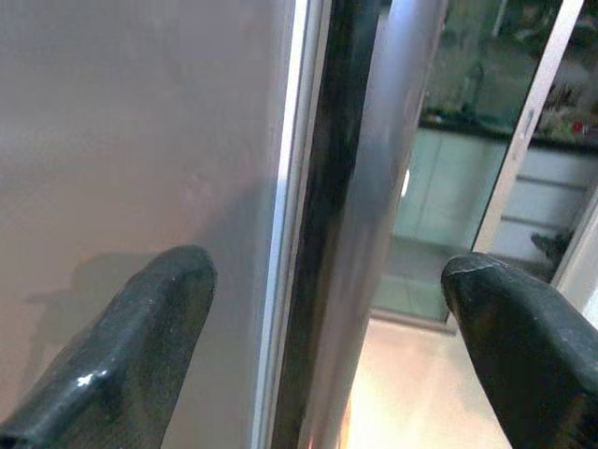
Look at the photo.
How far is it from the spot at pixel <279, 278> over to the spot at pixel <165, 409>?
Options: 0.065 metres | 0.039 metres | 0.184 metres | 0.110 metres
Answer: 0.065 metres
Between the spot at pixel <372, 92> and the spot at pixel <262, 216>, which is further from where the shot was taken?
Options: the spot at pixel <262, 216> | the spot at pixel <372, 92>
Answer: the spot at pixel <262, 216>
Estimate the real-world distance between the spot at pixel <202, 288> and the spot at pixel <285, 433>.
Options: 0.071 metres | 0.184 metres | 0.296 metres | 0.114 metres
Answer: 0.114 metres
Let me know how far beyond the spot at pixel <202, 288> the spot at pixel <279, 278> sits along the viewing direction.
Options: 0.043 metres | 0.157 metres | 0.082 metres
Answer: 0.043 metres
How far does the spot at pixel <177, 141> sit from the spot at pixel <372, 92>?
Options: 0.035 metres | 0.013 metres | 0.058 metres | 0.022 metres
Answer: 0.058 metres
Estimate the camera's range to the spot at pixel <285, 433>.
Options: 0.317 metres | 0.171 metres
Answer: 0.171 metres
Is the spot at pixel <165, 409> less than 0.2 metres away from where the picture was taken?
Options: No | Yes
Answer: Yes
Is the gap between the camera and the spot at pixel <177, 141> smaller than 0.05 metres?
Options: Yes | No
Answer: No
